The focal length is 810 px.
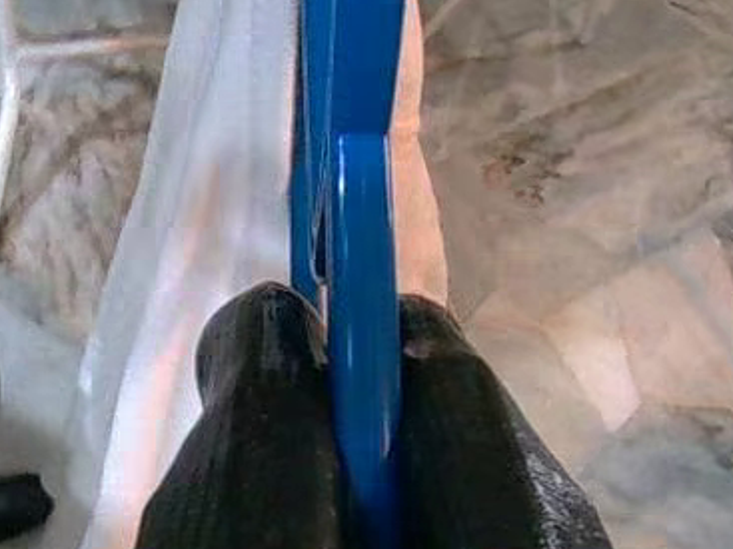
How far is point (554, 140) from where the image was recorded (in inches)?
54.41

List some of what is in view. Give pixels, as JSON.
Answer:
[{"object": "blue hanger", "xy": [358, 244]}]

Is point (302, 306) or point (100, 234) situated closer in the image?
point (302, 306)

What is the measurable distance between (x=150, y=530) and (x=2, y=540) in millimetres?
853

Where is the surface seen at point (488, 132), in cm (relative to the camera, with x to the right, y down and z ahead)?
(19.3, -22.8, 135.7)

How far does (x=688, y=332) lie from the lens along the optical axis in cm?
119.0

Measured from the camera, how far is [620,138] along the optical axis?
4.668ft

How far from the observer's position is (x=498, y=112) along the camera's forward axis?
139.5 centimetres

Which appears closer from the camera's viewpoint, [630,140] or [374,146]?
[374,146]

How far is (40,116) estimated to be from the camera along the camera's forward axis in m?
1.165

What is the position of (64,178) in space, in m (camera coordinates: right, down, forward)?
(-0.421, -0.134, 1.106)

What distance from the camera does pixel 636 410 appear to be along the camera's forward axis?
1086 mm

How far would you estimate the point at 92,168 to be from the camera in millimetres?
1128

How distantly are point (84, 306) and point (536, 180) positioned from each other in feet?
2.354

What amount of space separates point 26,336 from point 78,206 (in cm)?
21.6

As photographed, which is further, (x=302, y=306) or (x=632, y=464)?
(x=632, y=464)

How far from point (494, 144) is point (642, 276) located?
30.9cm

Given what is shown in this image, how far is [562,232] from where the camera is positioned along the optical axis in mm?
1256
